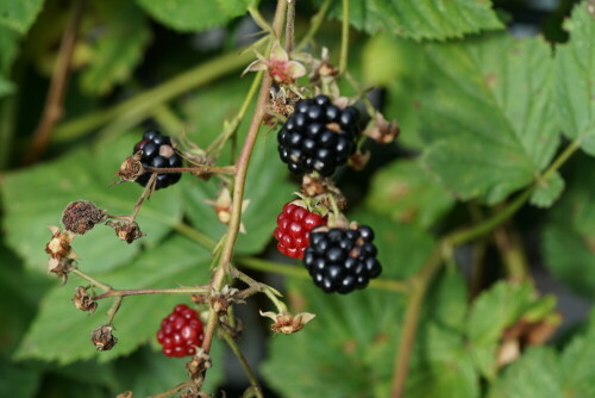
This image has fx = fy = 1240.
Operator: How far is the withered flower head at (288, 321) from me, looking through this camera?
Options: 53.2 cm | 97.5 cm | 29.0 cm
Robot: 29.0 cm
Operator: depth check: the green leaf at (133, 313) beyond the blackberry at (318, 136)?
Options: Yes | No
Robot: Yes
Operator: Give me the depth of the spot at pixel (343, 272).
Options: 28.8 cm | 267.1 cm | 127.1 cm | 60.5 cm
Robot: 28.8 cm
Operator: Need depth of the background leaf at (488, 114) from the camera.
Options: 20.2 cm | 39.5 cm
Robot: 39.5 cm
